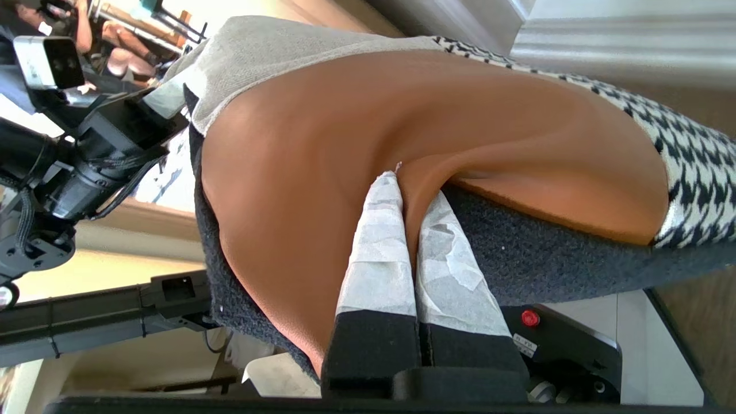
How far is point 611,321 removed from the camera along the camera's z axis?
465 mm

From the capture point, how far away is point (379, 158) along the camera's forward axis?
0.157m

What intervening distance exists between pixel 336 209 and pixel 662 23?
0.940m

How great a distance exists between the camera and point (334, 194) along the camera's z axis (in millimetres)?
156

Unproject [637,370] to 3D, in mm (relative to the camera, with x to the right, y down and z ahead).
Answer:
(321, 193, 438)

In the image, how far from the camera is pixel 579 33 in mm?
879

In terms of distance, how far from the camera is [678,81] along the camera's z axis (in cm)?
72.9

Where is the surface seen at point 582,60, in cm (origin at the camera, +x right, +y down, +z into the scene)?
(50.6, -35.2, 87.1)

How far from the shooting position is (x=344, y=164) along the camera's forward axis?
0.516ft

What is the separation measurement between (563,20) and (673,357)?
0.812 meters

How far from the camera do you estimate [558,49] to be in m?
0.917

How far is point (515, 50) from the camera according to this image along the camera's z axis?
0.995m

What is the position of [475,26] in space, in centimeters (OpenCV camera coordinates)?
(25.2, -43.0, 86.9)

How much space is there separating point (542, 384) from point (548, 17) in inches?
34.09

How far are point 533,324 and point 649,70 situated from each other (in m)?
0.623

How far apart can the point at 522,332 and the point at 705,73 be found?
0.624 metres

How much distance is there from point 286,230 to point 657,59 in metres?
0.929

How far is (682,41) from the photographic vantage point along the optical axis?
0.730 meters
